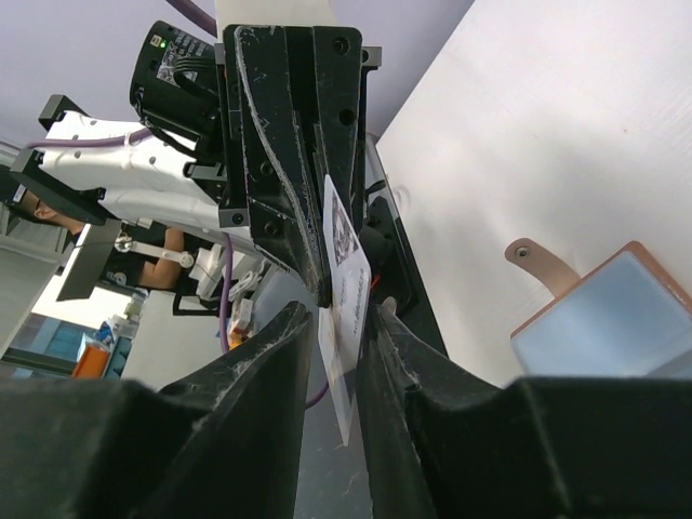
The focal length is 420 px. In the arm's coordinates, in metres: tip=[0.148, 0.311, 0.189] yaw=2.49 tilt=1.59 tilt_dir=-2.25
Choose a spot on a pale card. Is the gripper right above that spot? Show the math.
Pale card: pixel (346, 254)
Going straight down, the gripper lands at: (338, 309)
Error right in the picture ≈ 0.030 m
Error up in the picture ≈ -0.005 m (measured in the arm's xy plane; from this camera angle, the point appears above the landing spot)
Picture right, in the arm's axes = (cos(yaw), sin(yaw)) = (cos(2.49), sin(2.49)) = (-0.795, 0.606)
Picture up, in the arm's axes = (-sin(yaw), cos(yaw)) = (-0.606, -0.795)
Move = error right × picture right + error up × picture up = 0.030 × (-0.795, 0.606) + (-0.005) × (-0.606, -0.795) = (-0.021, 0.022) m
Goal = tip + move = (0.148, 0.311) + (-0.021, 0.022) = (0.127, 0.333) m
Distance to move = √((-0.021)² + 0.022²) = 0.030 m
Lined up (within 0.02 m)? 0.030 ≥ 0.02, so no
